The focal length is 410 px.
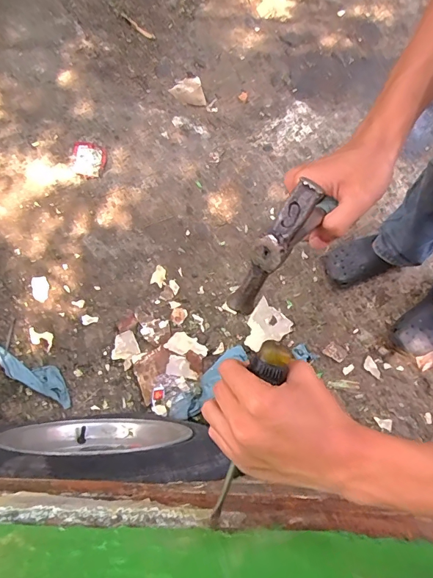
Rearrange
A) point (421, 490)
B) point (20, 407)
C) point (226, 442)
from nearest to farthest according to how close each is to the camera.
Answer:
point (421, 490) < point (226, 442) < point (20, 407)

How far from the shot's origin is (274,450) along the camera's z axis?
30.5 cm

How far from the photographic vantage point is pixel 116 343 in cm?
102.5

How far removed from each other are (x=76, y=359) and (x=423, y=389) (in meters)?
0.837

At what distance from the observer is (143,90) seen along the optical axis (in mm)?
1179

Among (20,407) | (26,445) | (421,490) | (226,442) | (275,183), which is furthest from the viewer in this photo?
(275,183)

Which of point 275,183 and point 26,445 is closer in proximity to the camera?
point 26,445

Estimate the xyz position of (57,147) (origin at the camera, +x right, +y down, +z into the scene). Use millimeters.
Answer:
(-440, -391, 1106)

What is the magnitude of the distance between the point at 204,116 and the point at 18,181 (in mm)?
549

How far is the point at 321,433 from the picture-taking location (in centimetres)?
30.3

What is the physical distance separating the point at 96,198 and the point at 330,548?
97.7 centimetres

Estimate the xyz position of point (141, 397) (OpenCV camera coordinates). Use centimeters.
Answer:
(-18.5, 26.3, 100.5)

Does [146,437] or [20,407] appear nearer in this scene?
[146,437]

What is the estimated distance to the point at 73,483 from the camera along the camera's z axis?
487 millimetres

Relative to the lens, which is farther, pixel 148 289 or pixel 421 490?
pixel 148 289

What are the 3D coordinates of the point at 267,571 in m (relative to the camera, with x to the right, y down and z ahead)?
(0.035, 0.198, 0.299)

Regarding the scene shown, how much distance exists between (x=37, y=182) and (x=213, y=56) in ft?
2.103

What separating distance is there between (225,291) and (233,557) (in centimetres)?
76.5

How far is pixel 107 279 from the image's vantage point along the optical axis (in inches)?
41.50

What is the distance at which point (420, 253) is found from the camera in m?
0.895

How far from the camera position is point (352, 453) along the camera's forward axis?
0.297m

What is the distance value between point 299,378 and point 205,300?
0.731 meters

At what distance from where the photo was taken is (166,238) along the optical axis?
1.081m
